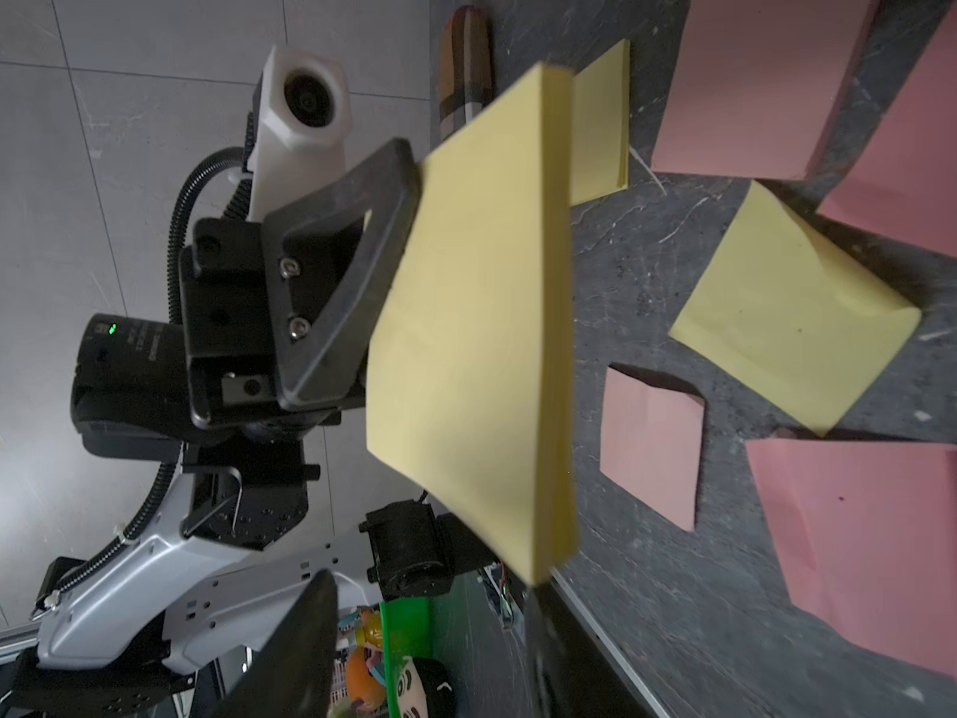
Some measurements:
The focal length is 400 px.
[request] Please say if the curled yellow page at x=788, y=312 is on the left or right of the tool.
[reply] right
[request] Say the move that gets the fingers lined up with the pink page at x=768, y=55.
[reply] right 139 millimeters / up 119 millimeters
[request] From the wrist camera's point of view, how high or low is the curled yellow page at x=788, y=312 relative to the gripper's aim?
[reply] up 28 millimeters
[request] How far away along the pointing direction is the curled yellow page at x=788, y=312 from the gripper fingertips?
[reply] 101 millimeters
[request] Depth reading at the pink page at x=768, y=55?
[reply] 170 millimeters
